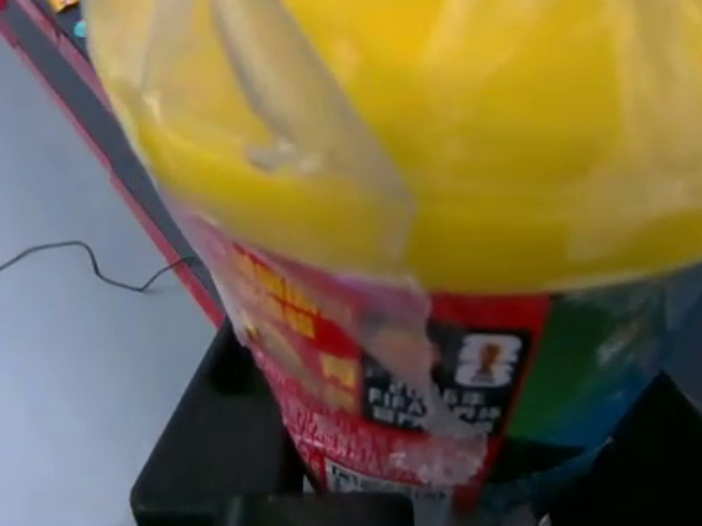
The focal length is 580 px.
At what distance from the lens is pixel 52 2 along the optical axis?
129.3 cm

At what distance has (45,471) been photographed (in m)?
1.241

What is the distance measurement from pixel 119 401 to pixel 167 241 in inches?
14.90

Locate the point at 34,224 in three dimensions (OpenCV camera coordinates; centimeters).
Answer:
(-86.6, -10.7, 160.6)

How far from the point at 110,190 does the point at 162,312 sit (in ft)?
1.480

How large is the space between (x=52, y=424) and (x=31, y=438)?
0.050 metres

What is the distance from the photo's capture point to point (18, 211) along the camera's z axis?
5.381ft

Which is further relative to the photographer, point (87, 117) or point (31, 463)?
point (87, 117)

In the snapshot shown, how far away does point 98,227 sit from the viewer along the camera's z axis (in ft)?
5.129

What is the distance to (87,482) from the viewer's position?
3.979 ft

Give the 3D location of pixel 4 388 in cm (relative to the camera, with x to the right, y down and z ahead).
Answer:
(-79.6, 28.9, 136.1)

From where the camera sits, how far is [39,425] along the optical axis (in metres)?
1.298

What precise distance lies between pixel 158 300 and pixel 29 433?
38.8 cm

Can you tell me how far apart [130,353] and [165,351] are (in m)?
0.089

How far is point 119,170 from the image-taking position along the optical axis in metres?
1.584

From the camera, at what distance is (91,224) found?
1.572 metres

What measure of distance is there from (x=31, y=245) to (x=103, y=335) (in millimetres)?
387

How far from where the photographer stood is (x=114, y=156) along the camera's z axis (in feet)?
5.302

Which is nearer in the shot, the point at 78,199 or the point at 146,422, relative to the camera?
the point at 146,422

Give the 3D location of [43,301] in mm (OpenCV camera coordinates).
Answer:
(-770, 97, 1477)
